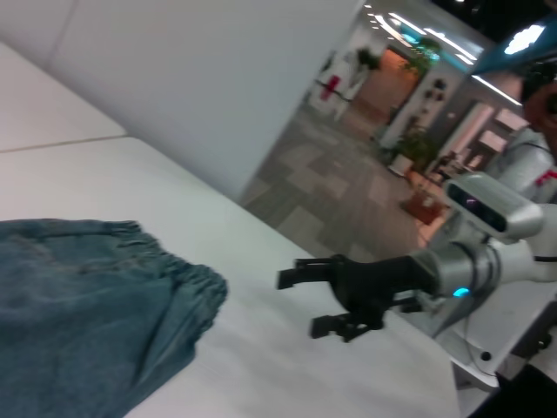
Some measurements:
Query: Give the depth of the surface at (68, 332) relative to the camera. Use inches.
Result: 14.3 inches.
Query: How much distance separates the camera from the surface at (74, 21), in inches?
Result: 32.6 inches, roughly.
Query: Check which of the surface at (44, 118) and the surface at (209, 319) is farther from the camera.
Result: The surface at (44, 118) lies farther out.
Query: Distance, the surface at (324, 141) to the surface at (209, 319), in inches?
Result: It's about 187.9 inches.
